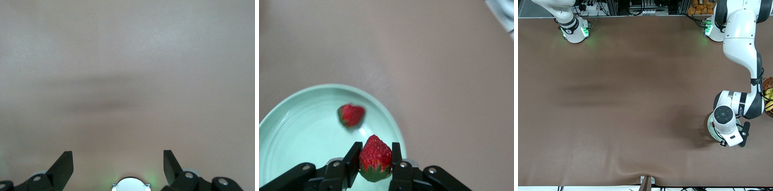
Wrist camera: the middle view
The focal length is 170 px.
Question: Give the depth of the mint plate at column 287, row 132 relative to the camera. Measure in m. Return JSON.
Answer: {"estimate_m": 0.228}

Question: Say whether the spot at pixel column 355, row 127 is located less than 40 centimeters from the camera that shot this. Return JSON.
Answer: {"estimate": true}

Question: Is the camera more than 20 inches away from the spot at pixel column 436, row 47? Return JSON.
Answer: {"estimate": false}

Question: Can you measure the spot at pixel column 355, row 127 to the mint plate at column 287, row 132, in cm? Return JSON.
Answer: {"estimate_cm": 9.5}

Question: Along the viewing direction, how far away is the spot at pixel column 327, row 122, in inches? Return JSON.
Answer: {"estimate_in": 9.1}

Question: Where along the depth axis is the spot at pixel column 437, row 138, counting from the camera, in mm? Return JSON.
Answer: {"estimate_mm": 222}

